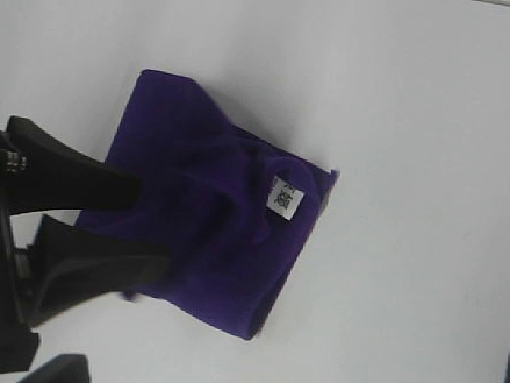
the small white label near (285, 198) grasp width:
0.8 inches
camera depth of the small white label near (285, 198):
14.9 inches
